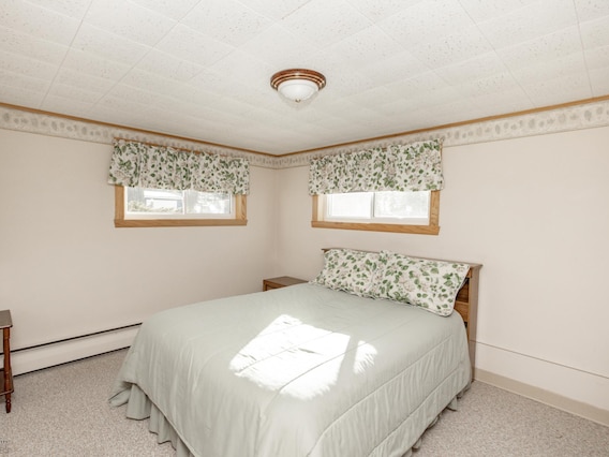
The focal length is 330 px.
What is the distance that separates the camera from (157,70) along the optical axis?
1901 mm

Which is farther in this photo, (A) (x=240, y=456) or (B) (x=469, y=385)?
(B) (x=469, y=385)

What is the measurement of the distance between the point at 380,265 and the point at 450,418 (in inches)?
50.9

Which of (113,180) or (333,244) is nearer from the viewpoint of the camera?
(113,180)

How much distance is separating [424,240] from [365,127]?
1.22 metres

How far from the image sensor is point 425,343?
211cm

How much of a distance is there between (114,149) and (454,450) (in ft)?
11.7

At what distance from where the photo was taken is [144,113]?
2.70m

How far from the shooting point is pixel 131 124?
3.06 metres

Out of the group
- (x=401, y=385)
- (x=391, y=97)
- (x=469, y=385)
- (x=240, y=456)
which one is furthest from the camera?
(x=469, y=385)

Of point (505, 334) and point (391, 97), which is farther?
point (505, 334)

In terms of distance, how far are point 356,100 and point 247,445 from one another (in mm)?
2195

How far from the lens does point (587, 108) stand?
7.85 feet

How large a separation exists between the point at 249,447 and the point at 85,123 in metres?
3.00

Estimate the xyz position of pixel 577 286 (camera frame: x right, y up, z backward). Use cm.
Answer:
(195, -42, -246)

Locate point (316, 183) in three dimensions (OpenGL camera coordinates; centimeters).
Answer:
(14, 55, -404)

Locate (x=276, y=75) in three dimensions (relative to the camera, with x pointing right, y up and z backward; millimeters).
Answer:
(-170, 897, -1924)

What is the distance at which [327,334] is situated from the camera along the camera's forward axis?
2052 mm

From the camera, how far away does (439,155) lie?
3.06 meters

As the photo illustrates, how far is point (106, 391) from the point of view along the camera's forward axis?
2.47 m

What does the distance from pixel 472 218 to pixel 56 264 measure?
3677 millimetres

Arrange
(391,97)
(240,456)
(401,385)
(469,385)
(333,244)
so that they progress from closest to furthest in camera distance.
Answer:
(240,456), (401,385), (391,97), (469,385), (333,244)

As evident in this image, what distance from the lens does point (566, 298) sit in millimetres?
2506
